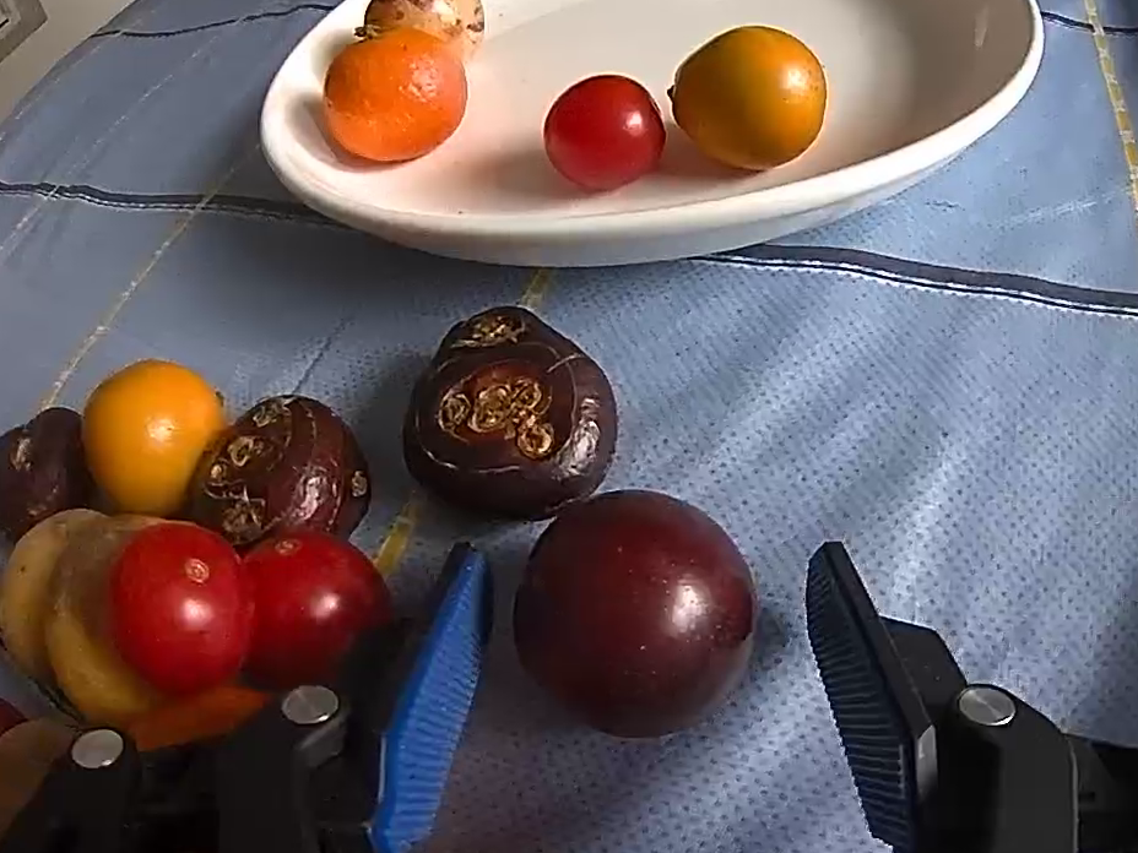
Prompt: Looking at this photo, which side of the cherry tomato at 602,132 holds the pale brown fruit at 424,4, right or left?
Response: Left.

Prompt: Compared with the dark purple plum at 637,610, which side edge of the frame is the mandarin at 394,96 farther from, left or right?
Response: Right.

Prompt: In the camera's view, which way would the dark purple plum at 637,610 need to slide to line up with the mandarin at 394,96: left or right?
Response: Left.

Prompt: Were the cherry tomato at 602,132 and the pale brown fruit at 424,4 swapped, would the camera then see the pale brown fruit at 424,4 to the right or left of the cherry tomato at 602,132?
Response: Right.

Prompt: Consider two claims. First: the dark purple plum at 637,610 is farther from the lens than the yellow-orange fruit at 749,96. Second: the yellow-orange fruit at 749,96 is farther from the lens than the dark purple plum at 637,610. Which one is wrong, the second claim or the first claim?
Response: The first claim.

